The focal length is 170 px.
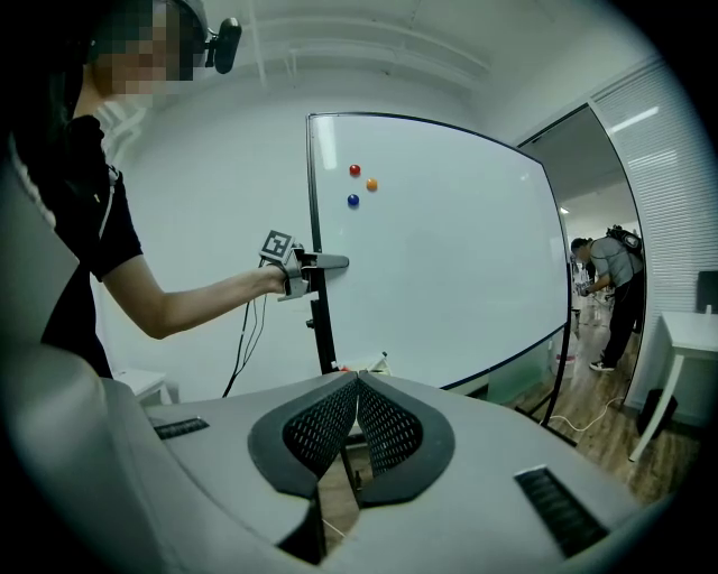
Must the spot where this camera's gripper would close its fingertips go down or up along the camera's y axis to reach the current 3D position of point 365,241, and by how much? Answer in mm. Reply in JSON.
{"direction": "up", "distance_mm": 150}

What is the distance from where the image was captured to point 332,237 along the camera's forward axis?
371 millimetres

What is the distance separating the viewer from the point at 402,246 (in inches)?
15.44

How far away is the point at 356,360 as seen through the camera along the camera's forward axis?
1.238ft

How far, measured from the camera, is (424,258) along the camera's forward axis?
0.400 m

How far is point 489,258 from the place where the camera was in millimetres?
427

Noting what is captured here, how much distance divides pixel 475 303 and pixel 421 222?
271mm

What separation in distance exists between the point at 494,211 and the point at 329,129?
1.778 ft

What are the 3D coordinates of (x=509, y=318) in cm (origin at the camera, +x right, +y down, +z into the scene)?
(48.9, 11.4, 44.0)

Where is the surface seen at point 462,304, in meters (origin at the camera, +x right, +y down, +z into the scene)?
(0.280, 0.056, 0.418)

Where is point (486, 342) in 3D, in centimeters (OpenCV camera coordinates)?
(38.7, 18.0, 43.3)

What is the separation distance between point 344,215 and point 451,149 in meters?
0.418

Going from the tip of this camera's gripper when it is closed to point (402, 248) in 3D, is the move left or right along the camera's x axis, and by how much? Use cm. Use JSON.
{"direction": "right", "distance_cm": 10.8}

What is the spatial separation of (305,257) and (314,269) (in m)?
0.033

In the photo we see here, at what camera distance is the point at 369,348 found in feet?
1.261

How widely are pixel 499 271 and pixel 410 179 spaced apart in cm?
38.1

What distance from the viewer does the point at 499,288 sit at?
17.03 inches

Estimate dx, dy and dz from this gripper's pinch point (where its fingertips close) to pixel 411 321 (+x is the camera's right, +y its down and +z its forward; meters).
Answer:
(0.132, 0.038, 0.291)

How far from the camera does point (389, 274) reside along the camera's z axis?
1.276 ft

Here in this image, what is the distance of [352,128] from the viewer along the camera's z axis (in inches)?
14.55

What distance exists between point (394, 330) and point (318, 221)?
31.0 centimetres

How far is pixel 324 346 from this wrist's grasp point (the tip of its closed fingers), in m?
0.284
